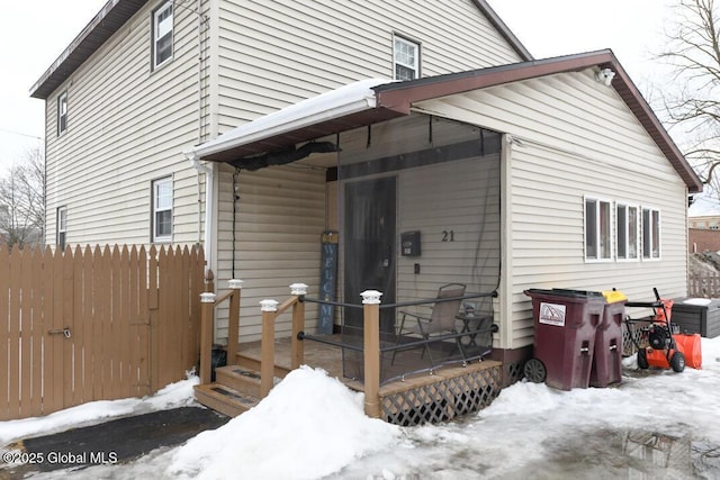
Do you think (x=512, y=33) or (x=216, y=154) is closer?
(x=216, y=154)

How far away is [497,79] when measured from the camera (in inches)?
209

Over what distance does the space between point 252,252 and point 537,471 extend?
451 cm

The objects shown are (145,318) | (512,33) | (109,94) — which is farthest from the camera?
(512,33)

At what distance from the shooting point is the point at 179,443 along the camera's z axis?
433 centimetres

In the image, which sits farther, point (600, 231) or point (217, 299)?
point (600, 231)

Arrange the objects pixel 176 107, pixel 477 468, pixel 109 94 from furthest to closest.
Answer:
pixel 109 94 > pixel 176 107 > pixel 477 468

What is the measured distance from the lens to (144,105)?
326 inches

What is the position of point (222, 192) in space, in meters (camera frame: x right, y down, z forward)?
(-1.80, -0.62, 6.48)

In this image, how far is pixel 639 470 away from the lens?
3750 mm

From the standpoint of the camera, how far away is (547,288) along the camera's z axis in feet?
20.9

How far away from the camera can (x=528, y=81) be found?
6.16 meters

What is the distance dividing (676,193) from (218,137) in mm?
9155

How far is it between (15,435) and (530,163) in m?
6.14

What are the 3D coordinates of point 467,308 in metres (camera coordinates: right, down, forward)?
(1.23, 0.79, 5.68)

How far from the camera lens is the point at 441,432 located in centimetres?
447

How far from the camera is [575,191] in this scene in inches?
275

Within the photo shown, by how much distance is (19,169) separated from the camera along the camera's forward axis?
111 feet

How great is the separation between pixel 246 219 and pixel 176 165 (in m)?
1.52

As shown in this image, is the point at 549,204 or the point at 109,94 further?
the point at 109,94

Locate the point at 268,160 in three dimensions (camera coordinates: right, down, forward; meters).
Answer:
(-1.09, -0.95, 5.89)

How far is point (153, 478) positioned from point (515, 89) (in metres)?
5.45

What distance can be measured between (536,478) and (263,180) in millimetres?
5010
